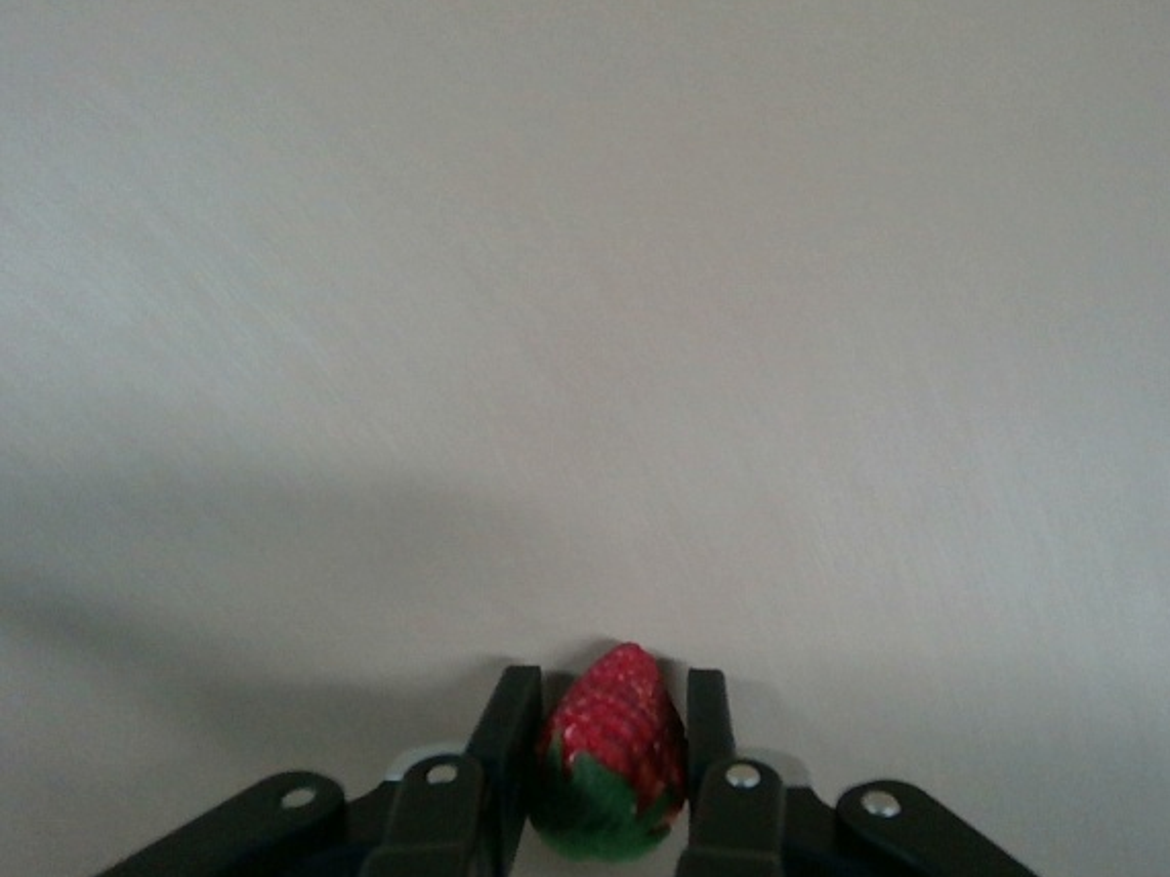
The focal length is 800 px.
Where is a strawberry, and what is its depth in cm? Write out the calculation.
Position in the image: (611, 744)
Edges: (604, 859), (618, 647)
Apparent span = √((618 − 604)² + (859 − 647)²) = 212 px
Physical span ≈ 3.8 cm
Depth = focal length × physical span / apparent span = 800 × 3.8 / 212 = 14.3 cm
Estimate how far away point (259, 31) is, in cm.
16.9
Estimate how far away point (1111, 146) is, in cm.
18.3
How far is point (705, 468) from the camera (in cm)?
16.9
